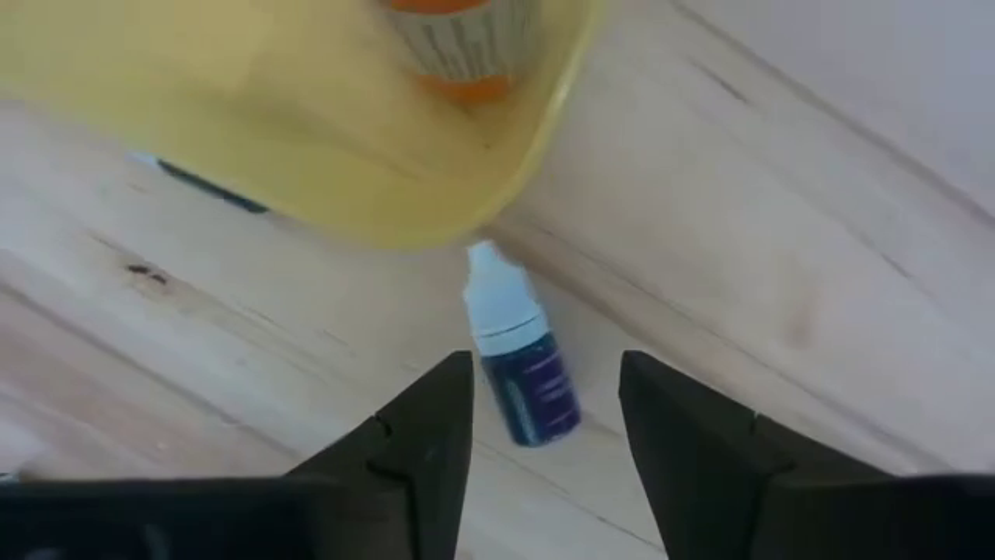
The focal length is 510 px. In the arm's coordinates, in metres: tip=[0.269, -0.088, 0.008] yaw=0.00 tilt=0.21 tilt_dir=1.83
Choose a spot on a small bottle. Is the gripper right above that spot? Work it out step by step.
Small bottle: pixel (516, 343)
Where the gripper would land: (545, 354)
Error right in the picture ≈ -0.007 m
Error up in the picture ≈ 0.003 m
Picture right, in the arm's axes = (cos(yaw), sin(yaw)) = (cos(0.00), sin(0.00)) = (1.000, 0.000)
Picture up, in the arm's axes = (-sin(yaw), cos(yaw)) = (0.000, 1.000)
Move = error right · picture right + error up · picture up = -0.007 · (1.000, 0.000) + 0.003 · (0.000, 1.000) = (-0.007, 0.003) m
Target = tip + move = (0.269, -0.088) + (-0.007, 0.003) = (0.262, -0.085) m
Length of the move = √((-0.007)² + 0.003²) = 0.008 m
Lined up (within 0.02 m)? 0.008 < 0.02, so yes
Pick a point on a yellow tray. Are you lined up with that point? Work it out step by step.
Yellow tray: pixel (254, 87)
Where the gripper would land: (545, 354)
Error right in the picture ≈ -0.072 m
Error up in the picture ≈ 0.063 m
Picture right, in the arm's axes = (cos(yaw), sin(yaw)) = (cos(0.00), sin(0.00)) = (1.000, 0.000)
Picture up, in the arm's axes = (-sin(yaw), cos(yaw)) = (0.000, 1.000)
Move = error right · picture right + error up · picture up = -0.072 · (1.000, 0.000) + 0.063 · (0.000, 1.000) = (-0.072, 0.063) m
Target = tip + move = (0.269, -0.088) + (-0.072, 0.063) = (0.197, -0.025) m
Length of the move = √((-0.072)² + 0.063²) = 0.096 m
Lined up (within 0.02 m)? 0.096 ≥ 0.02, so no
